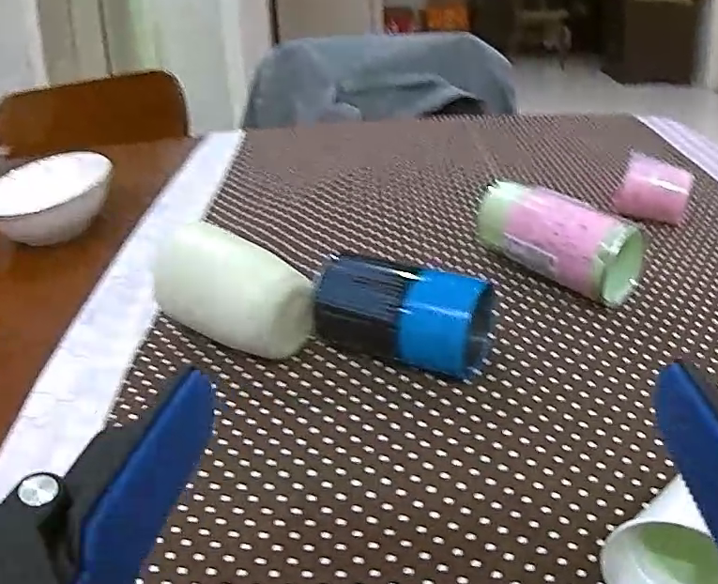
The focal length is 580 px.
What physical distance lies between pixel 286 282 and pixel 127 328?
0.520ft

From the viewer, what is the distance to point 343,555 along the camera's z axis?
27.0 cm

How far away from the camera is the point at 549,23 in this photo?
408.8cm

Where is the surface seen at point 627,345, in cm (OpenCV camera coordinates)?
(18.9, 4.3, 38.0)

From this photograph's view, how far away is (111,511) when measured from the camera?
79mm

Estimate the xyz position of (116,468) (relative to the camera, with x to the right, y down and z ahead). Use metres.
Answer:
(-0.040, 0.030, 0.086)

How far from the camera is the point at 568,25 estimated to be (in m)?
4.151

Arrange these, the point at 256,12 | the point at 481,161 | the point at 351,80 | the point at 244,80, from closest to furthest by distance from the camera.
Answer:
1. the point at 481,161
2. the point at 351,80
3. the point at 244,80
4. the point at 256,12

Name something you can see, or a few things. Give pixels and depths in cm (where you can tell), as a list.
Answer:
- white bowl [47,197]
- cup [666,568]: 22.0 cm

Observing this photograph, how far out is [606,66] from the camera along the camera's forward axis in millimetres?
3715

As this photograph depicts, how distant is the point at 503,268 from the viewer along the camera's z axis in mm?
478

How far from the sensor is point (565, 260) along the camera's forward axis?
41.2cm

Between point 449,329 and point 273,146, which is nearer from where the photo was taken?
point 449,329

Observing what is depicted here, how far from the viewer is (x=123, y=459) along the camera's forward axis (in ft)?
0.288

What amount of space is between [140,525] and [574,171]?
643 millimetres

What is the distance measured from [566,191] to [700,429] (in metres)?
0.545

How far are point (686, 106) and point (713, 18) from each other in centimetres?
86.3

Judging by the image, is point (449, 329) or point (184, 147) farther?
point (184, 147)
